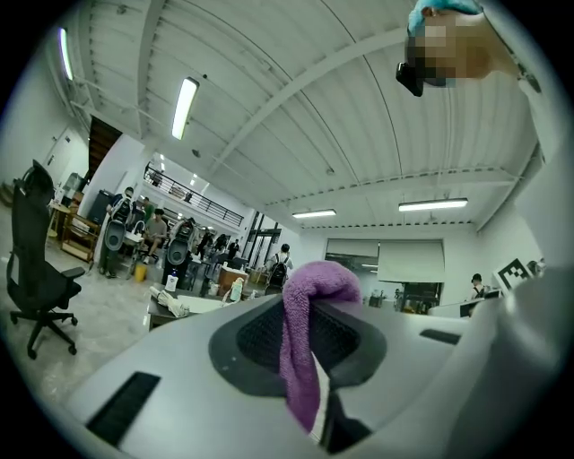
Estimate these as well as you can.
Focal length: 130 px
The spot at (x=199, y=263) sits 2.57 meters from the camera.
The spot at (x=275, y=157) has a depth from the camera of 2.16 meters.
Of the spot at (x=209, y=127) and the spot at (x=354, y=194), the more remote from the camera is the spot at (x=354, y=194).
